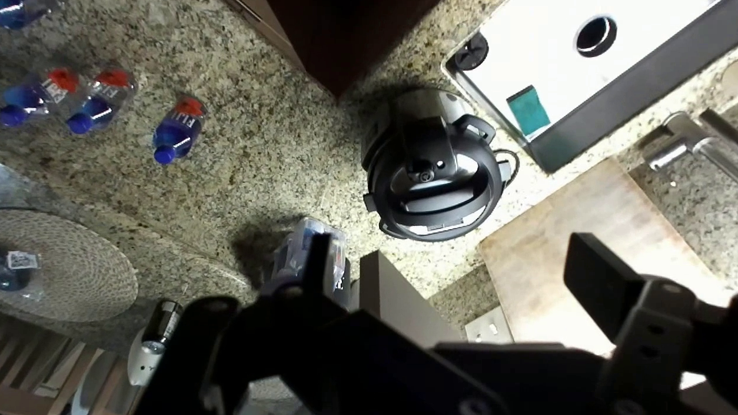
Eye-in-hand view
In the actual world, the pressure cooker at (x=440, y=185) is how far from point (x=265, y=267)?
a: 12.9 centimeters
b: 60.3 centimeters
c: 27.9 centimeters
d: 130.4 centimeters
b
Guess how far the pressure cooker at (x=440, y=185) is from the lens.
a: 71.8 centimeters
b: 35.0 centimeters
c: 301.7 centimeters
d: 147.2 centimeters
a
Please determine how far apart point (x=133, y=195) and point (x=348, y=118) are.
a: 75.9 centimeters
b: 108.6 centimeters
c: 155.4 centimeters
d: 53.1 centimeters
d
Next, the distance between point (x=697, y=75) and point (x=436, y=223).
a: 99.1 centimeters
b: 65.2 centimeters
c: 150.6 centimeters
d: 228.8 centimeters
b
Is the gap between the camera and point (x=133, y=195) smaller than 67 centimeters?
a: Yes
b: No
b
Compute the depth of point (x=348, y=118) in camera coordinates.
a: 41.8 centimeters
b: 91.1 centimeters
c: 432.6 centimeters
d: 198.5 centimeters
b
Point (x=659, y=64) and point (x=514, y=312): distance?
a: 64.9 centimeters
b: 30.1 centimeters
c: 139.8 centimeters
d: 14.0 centimeters
a
